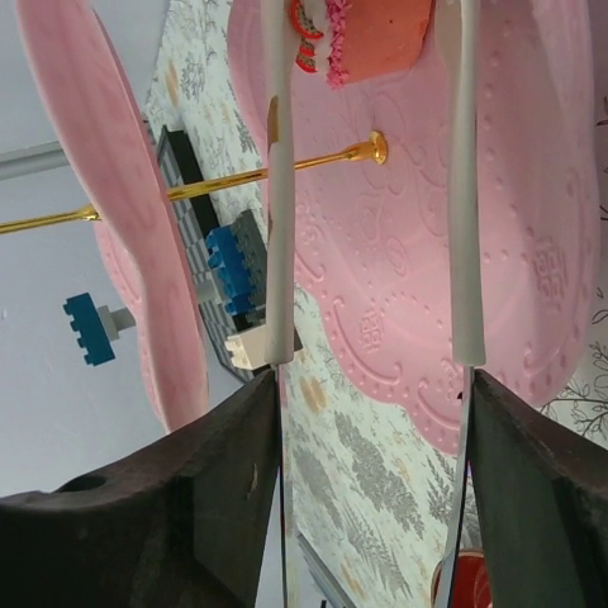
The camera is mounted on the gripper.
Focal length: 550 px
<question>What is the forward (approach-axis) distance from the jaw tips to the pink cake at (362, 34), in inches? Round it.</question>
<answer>Approx. 3 inches.</answer>
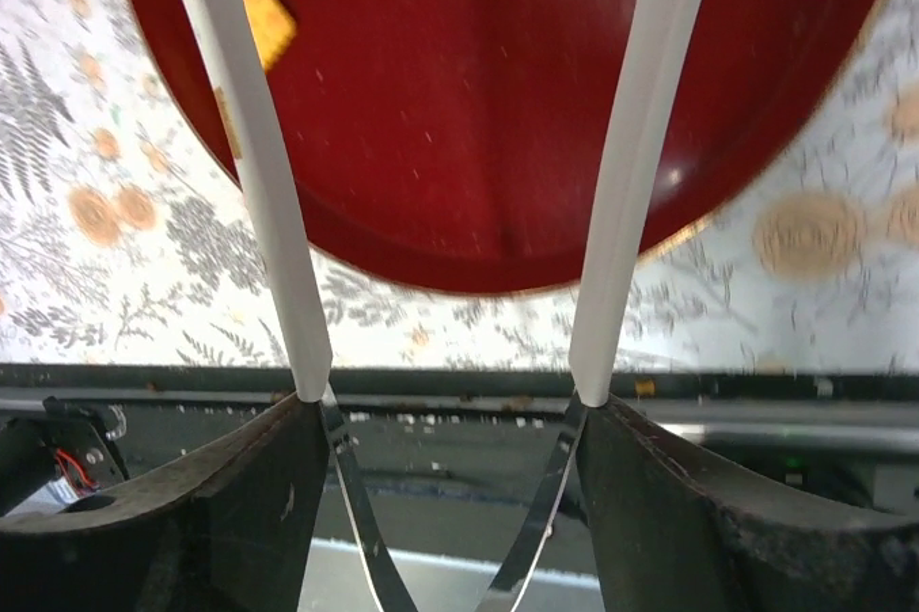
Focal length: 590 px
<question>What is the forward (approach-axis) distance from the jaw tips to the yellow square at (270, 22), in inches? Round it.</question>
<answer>Approx. 7 inches.</answer>
